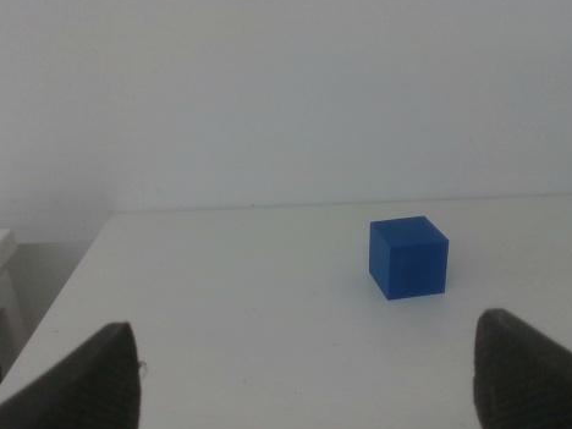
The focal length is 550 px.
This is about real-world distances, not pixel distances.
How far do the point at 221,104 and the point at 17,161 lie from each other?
0.786ft

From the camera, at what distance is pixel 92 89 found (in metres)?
0.593

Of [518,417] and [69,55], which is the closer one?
[518,417]

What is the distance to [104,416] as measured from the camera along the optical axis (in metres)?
0.100

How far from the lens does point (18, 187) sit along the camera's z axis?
640mm

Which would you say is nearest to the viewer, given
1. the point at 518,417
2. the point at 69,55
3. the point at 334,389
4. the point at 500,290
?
the point at 518,417

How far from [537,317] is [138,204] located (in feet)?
1.436

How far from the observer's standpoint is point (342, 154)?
24.61 inches

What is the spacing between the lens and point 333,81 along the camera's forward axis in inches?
23.21

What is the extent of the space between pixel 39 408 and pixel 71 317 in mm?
412

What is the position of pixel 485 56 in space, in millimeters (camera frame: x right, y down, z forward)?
(209, -165, 580)

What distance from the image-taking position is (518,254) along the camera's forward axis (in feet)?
1.718

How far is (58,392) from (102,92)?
0.553m

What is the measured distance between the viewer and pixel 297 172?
634 millimetres

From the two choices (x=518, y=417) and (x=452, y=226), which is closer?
(x=518, y=417)

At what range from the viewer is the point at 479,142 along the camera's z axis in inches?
24.38

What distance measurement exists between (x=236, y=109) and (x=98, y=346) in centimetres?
51.8

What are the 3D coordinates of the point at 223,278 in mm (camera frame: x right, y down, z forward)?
(-58, 59, 510)

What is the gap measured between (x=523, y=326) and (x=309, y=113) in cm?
51.6

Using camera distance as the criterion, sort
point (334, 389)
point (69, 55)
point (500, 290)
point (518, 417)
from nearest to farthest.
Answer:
point (518, 417) < point (334, 389) < point (500, 290) < point (69, 55)

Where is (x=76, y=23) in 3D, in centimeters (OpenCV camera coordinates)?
(-21.1, -19.3, 56.5)

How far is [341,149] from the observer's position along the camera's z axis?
62.2cm
